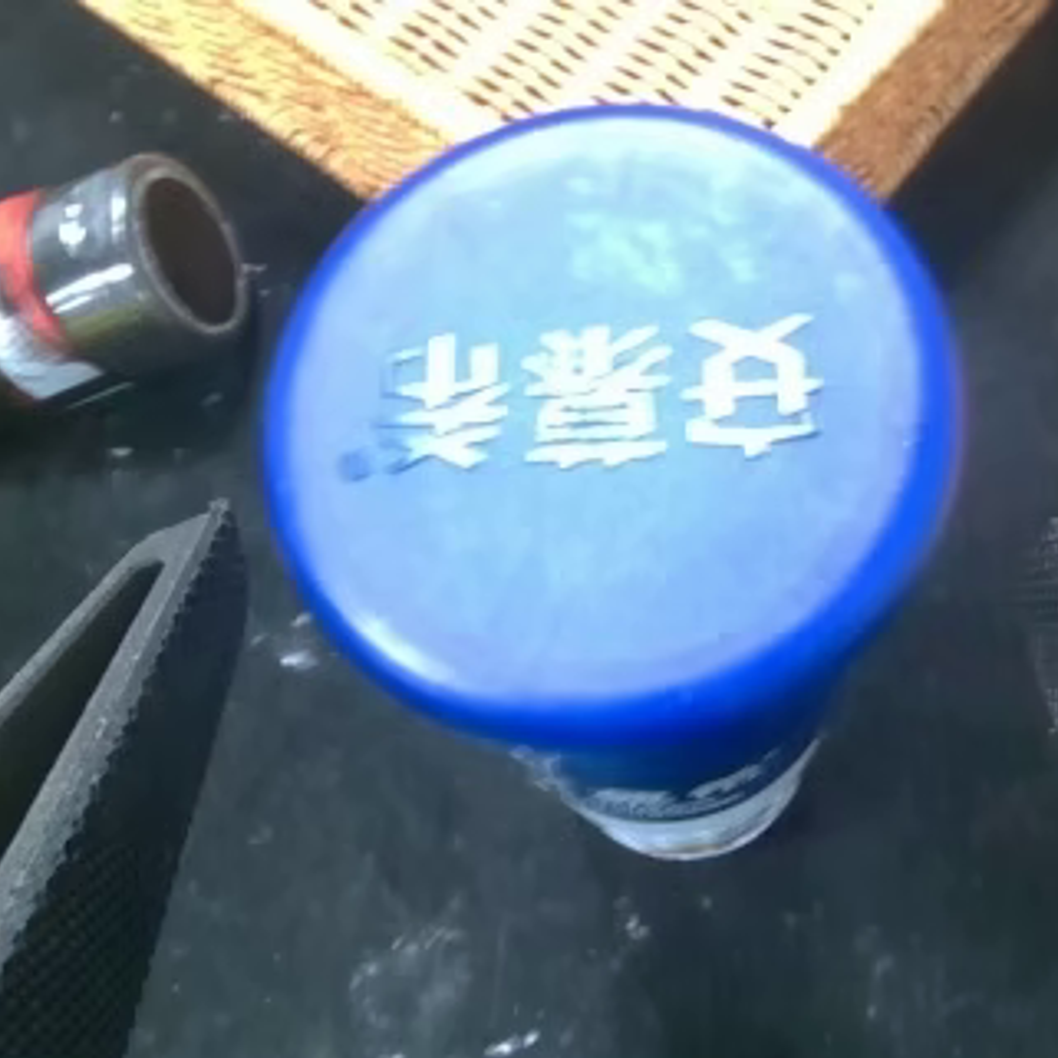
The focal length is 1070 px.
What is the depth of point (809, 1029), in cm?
22.0
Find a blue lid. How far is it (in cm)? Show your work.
Location: (614, 380)
Edge pixels: (268, 426), (957, 426)
Size in the image = 957 - 268 = 689 px
Real size ≈ 4.8 cm
Distance = focal length × real size / size in the image = 1070 × 4.8 / 689 = 7.5 cm
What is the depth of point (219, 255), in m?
0.266
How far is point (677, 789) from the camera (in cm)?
9.9
